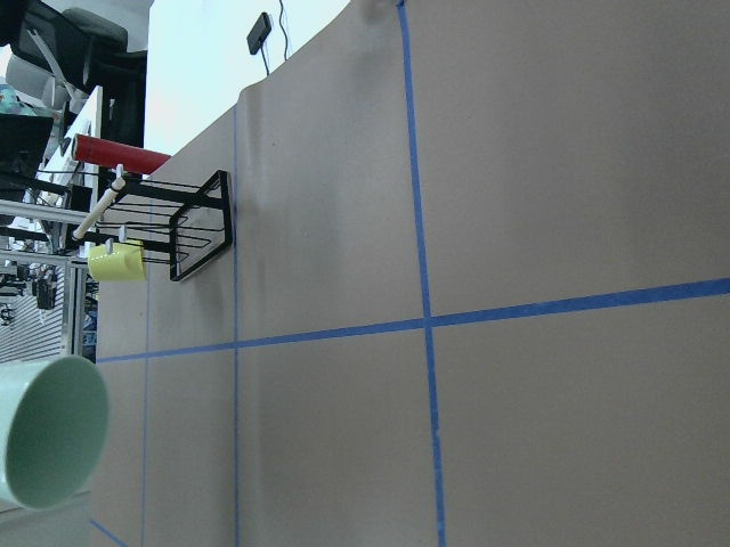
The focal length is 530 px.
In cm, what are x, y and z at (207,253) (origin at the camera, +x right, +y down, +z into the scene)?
(-27.4, -3.2, 91.2)

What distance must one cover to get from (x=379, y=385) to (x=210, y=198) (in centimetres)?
46.4

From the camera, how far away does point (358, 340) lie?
1.933 feet

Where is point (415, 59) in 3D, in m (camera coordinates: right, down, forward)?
(0.053, -0.224, 0.554)

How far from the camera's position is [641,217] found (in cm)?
36.7

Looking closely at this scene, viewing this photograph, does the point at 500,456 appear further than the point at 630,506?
Yes

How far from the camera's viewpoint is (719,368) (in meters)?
0.324

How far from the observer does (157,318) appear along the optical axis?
1.078 metres

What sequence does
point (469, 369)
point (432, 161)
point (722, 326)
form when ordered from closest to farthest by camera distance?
point (722, 326)
point (469, 369)
point (432, 161)

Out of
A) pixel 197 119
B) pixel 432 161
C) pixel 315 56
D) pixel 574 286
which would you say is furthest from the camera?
pixel 197 119

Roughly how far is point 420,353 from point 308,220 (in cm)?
25.8

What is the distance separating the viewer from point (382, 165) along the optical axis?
0.581 metres

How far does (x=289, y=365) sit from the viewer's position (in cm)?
69.3

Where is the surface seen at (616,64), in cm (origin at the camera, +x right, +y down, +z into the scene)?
(18.6, -15.4, 38.9)

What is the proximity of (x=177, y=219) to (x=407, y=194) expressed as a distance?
24.65 inches

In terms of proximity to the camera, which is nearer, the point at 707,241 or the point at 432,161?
the point at 707,241

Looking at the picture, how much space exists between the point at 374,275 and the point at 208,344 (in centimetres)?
43.3

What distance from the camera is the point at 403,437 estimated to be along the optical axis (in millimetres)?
523

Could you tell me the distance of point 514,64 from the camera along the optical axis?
458 millimetres

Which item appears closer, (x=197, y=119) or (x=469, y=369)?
(x=469, y=369)

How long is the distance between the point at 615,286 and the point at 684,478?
0.131m

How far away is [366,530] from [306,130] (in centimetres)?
49.4

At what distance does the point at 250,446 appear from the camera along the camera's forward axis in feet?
2.466
